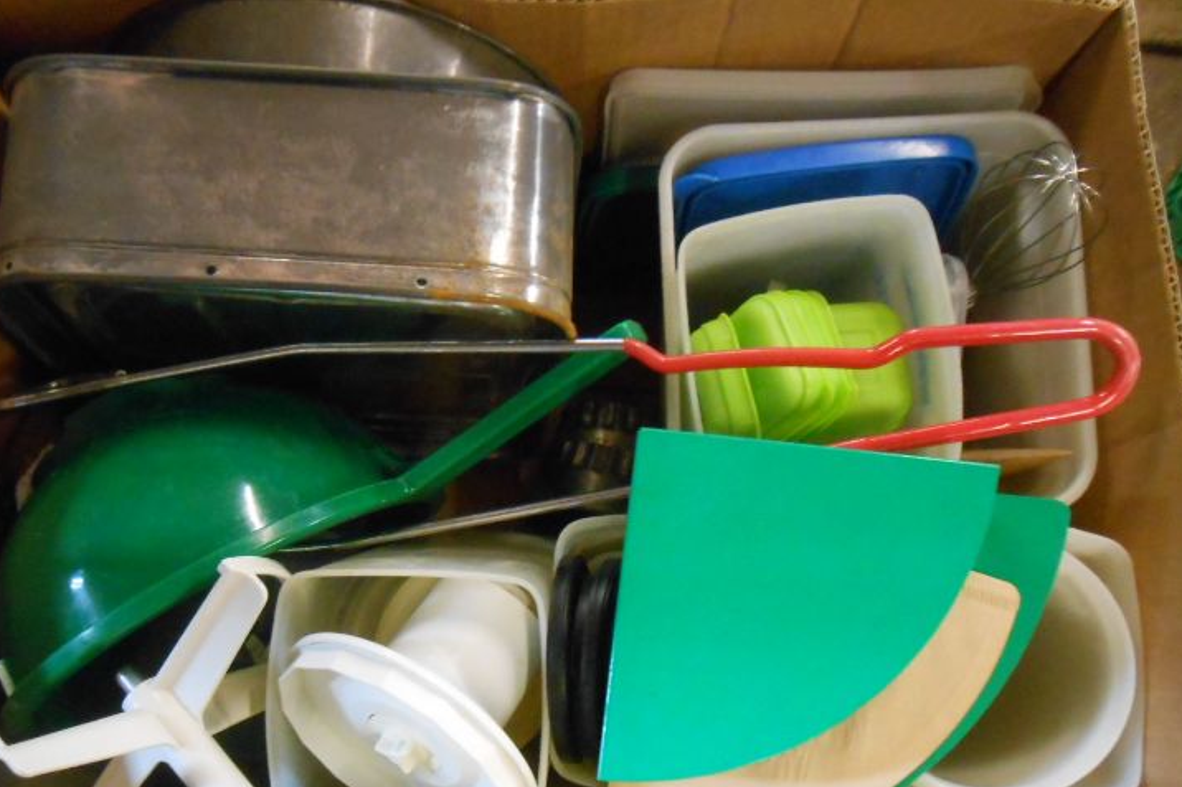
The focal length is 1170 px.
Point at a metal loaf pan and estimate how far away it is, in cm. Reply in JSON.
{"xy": [274, 210], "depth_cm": 40.0}
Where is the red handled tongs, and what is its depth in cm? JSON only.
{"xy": [720, 360], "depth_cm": 39.8}
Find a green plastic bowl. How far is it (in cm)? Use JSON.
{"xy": [203, 510], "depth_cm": 42.3}
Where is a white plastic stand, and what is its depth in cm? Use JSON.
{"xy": [167, 739], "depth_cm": 37.5}
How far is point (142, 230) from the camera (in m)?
0.398
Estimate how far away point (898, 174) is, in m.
0.475
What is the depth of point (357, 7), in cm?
41.7
